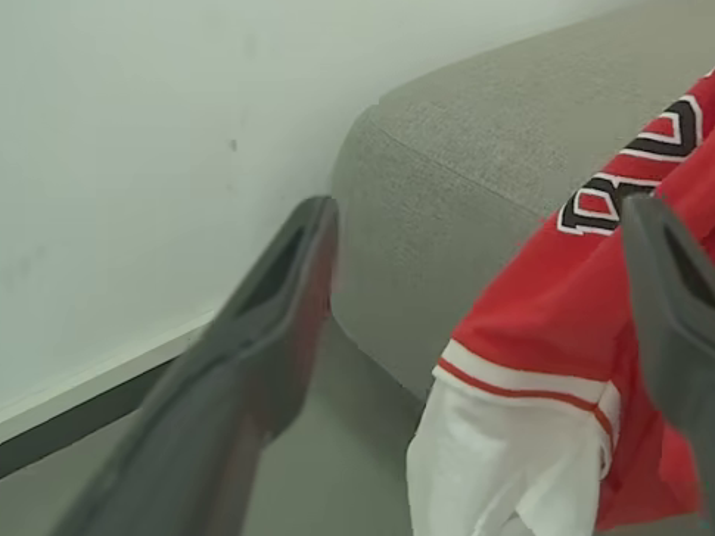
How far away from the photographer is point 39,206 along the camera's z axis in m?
0.627

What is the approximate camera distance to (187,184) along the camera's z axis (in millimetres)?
699

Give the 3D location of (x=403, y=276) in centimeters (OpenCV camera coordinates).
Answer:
(3.9, 0.6, 58.3)

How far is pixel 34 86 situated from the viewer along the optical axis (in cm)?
57.8

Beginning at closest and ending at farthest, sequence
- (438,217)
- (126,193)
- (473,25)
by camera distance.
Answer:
(438,217) < (126,193) < (473,25)

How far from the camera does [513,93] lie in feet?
1.916

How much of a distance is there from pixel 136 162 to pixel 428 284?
0.948ft

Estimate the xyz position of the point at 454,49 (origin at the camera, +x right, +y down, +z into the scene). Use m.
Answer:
(0.117, -0.262, 0.823)

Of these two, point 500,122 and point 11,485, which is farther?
point 11,485

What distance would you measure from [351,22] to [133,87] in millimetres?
229

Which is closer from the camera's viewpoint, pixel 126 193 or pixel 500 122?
pixel 500 122

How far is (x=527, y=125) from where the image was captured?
1.777ft

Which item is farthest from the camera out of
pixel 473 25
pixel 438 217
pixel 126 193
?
pixel 473 25

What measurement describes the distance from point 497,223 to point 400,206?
9.3cm

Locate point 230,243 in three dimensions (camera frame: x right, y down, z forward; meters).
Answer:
(-0.126, -0.027, 0.763)

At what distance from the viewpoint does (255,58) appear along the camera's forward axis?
678mm

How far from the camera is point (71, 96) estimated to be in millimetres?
599

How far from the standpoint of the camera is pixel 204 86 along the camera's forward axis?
0.662 meters

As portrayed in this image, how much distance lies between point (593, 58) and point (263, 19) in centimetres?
31.3

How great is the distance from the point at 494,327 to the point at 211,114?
1.561 feet

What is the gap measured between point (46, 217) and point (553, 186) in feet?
1.380

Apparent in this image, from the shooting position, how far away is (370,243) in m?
0.606
